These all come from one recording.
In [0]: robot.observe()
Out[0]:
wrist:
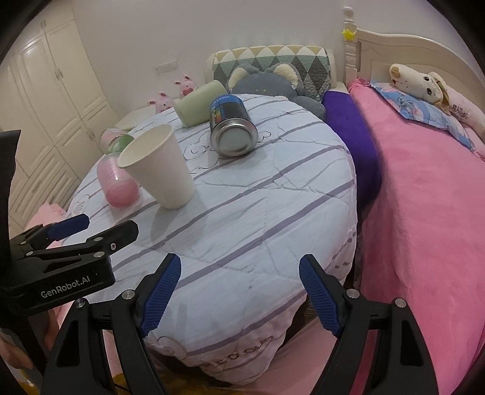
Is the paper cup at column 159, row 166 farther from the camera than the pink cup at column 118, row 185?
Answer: no
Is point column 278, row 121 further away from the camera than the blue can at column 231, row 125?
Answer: yes
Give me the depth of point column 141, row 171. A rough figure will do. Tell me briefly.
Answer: The scene depth at point column 141, row 171 is 16 centimetres.
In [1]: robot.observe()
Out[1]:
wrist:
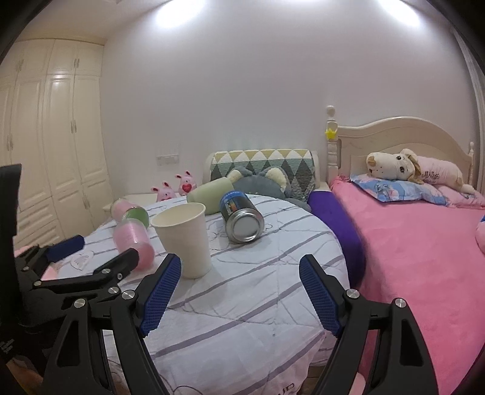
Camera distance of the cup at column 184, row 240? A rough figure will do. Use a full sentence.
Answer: The cup at column 184, row 240 lies at roughly 21 centimetres from the camera.
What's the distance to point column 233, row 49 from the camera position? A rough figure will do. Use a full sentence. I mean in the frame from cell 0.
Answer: Seen from the camera, point column 233, row 49 lies at a depth of 83 centimetres.
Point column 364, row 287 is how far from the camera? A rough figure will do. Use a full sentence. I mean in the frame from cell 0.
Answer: The estimated depth of point column 364, row 287 from the camera is 43 centimetres.
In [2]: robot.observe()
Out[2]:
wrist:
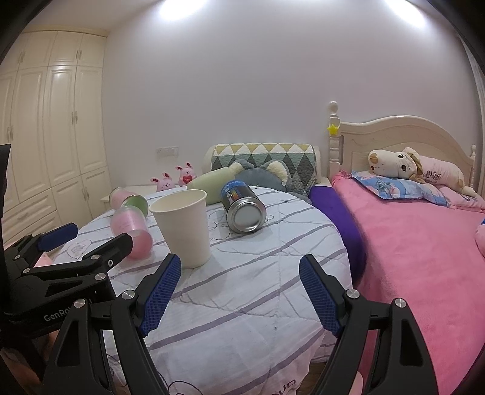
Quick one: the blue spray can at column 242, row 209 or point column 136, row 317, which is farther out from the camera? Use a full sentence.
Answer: Between the blue spray can at column 242, row 209 and point column 136, row 317, the one that lies farther from the camera is the blue spray can at column 242, row 209.
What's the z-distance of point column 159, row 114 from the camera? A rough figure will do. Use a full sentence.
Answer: In this image, the depth of point column 159, row 114 is roughly 134 centimetres.
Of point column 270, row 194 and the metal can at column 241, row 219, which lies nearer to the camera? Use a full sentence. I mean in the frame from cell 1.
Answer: Measured from the camera, the closer of point column 270, row 194 and the metal can at column 241, row 219 is the metal can at column 241, row 219.
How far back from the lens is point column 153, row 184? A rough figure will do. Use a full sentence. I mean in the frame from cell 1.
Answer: Seen from the camera, point column 153, row 184 lies at a depth of 161 centimetres.
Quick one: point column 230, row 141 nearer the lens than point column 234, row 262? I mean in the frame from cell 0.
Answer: no
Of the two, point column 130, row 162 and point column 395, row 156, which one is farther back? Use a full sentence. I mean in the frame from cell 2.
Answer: Given point column 130, row 162 and point column 395, row 156, the farther one from the lens is point column 130, row 162.
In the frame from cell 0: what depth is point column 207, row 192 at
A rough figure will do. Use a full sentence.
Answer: The picture puts point column 207, row 192 at a depth of 23 centimetres.
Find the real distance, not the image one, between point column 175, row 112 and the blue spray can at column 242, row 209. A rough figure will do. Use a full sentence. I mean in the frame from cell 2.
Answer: Point column 175, row 112 and the blue spray can at column 242, row 209 sit about 136 centimetres from each other.
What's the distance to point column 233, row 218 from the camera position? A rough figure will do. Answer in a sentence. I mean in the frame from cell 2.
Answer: The camera's distance to point column 233, row 218 comes out to 29 centimetres.
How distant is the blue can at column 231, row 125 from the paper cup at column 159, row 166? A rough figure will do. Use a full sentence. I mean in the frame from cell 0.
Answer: The distance of the paper cup at column 159, row 166 from the blue can at column 231, row 125 is about 10 centimetres.
